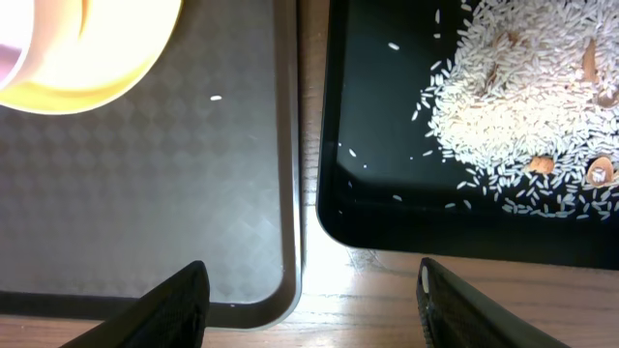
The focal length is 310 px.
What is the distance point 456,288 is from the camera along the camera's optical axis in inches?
2.85

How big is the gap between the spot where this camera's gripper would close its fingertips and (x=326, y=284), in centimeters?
15.5

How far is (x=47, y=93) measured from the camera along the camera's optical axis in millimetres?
191

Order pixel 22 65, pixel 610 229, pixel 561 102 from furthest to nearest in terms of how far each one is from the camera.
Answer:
pixel 610 229
pixel 561 102
pixel 22 65

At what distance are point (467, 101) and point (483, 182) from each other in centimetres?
5.5

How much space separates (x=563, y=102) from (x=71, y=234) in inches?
13.59

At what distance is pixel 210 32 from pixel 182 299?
6.12 inches

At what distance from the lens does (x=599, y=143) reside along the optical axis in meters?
0.185

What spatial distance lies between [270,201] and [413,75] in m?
0.121

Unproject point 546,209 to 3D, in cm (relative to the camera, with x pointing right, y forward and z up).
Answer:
(15.7, 20.3, -2.4)

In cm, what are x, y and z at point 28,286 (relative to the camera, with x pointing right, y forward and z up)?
(-23.4, 26.2, -9.6)

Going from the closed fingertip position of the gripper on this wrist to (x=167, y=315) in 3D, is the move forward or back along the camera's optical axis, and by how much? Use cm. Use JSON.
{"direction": "back", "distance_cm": 2.3}

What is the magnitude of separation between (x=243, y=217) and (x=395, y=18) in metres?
0.159

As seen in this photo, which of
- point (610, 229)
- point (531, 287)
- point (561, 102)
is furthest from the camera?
point (531, 287)

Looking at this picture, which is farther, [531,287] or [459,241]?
[531,287]

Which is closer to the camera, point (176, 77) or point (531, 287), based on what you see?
point (176, 77)

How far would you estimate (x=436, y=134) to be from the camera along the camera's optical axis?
0.630ft

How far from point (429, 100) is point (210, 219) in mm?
167

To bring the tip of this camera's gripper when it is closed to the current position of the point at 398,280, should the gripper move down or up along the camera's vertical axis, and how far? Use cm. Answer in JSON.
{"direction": "down", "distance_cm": 4.6}

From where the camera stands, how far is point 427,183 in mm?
204

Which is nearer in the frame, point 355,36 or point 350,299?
point 355,36

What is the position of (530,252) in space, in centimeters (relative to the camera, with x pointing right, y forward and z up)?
(12.8, 17.8, -4.6)

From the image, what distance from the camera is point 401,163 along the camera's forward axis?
0.201m

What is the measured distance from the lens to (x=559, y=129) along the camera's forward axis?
18.3cm

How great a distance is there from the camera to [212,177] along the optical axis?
21.4 cm

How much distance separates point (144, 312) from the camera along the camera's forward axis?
0.213ft

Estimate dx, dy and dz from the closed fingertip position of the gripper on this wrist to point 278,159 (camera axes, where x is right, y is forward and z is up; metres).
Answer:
(-0.019, 0.111, 0.044)
